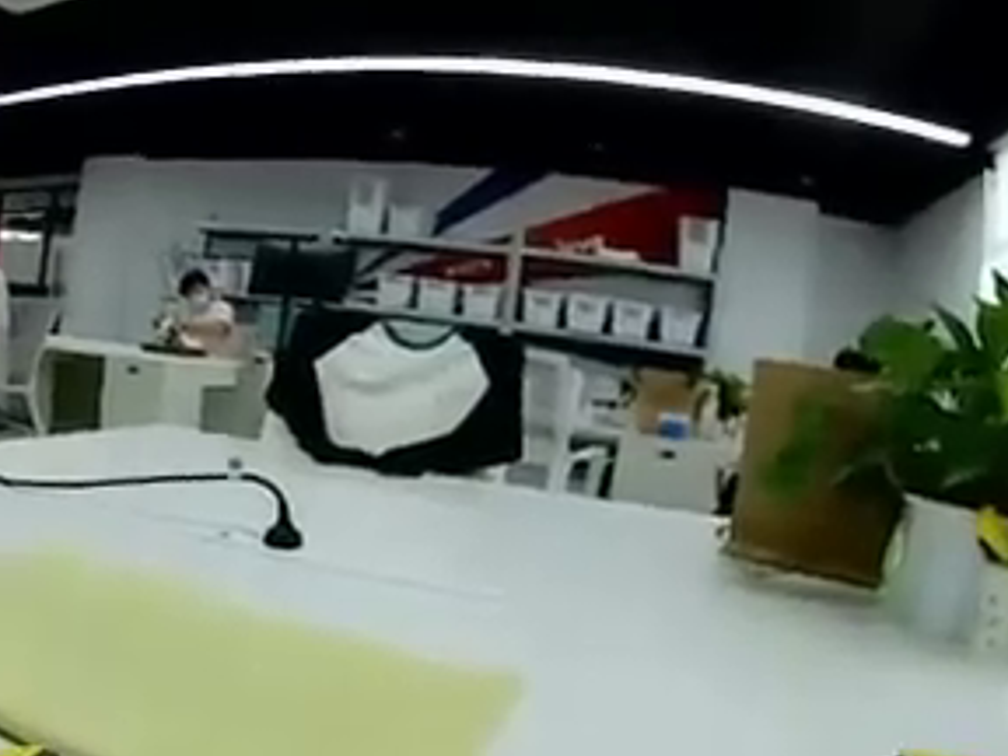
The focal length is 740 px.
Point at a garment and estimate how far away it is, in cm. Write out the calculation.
Pixel: (383, 397)
Edges: (269, 379), (519, 411)
Size in pixels = √((519 − 269)² + (411 − 379)²) = 252 px
True size ≈ 46.3 cm
Depth = focal length × true size ÷ size in pixels = 740 × 46.3 ÷ 252 = 136.0 cm
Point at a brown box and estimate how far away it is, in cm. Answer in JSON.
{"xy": [824, 530], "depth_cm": 81.6}
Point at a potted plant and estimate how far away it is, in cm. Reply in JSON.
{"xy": [1006, 407], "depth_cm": 52.0}
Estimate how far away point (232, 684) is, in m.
0.365
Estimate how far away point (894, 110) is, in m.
3.376
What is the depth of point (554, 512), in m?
1.026
